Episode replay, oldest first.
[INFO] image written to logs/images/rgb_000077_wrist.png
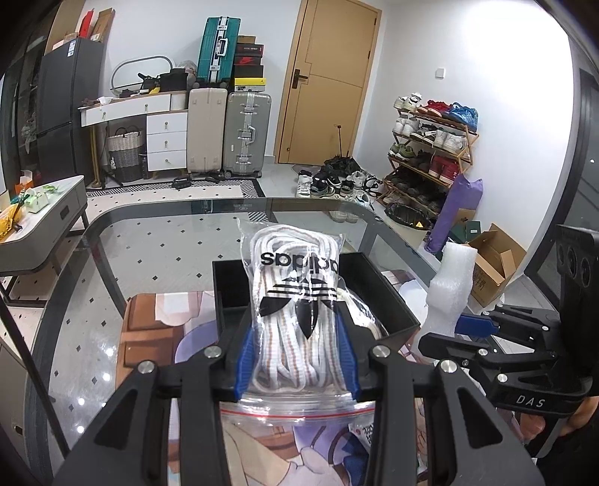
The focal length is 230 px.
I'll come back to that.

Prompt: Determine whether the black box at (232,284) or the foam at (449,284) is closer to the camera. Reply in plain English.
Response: Closer: the foam

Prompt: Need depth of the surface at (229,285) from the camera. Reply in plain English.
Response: Maybe 23.6 cm.

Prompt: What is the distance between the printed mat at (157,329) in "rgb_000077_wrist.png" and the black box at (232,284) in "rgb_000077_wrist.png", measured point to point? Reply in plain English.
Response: approx 10.5 cm

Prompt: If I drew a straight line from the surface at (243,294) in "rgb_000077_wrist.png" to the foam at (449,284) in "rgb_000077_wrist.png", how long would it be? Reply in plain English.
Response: ~20.6 cm

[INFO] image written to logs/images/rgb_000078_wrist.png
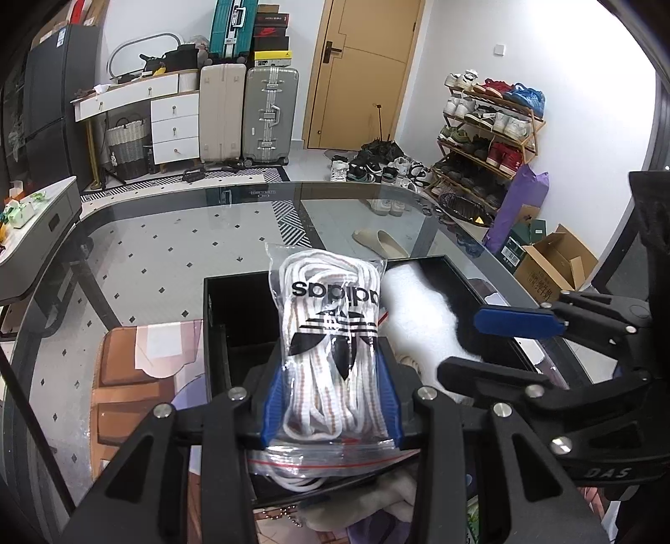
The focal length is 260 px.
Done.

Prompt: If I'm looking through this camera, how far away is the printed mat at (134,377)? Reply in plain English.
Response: Estimated at 14.1 cm.

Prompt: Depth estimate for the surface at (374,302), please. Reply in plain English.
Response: The surface at (374,302) sits about 12.7 cm away.

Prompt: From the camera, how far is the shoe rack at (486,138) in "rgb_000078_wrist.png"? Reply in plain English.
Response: Roughly 124.5 cm.

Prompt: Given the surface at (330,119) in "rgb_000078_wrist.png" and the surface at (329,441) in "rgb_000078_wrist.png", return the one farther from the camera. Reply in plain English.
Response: The surface at (330,119) in "rgb_000078_wrist.png", by depth.

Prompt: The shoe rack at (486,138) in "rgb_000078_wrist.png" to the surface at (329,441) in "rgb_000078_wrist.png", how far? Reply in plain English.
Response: roughly 178.5 cm

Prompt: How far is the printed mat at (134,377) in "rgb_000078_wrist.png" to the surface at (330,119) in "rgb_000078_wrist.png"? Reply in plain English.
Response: Approximately 239.3 cm.

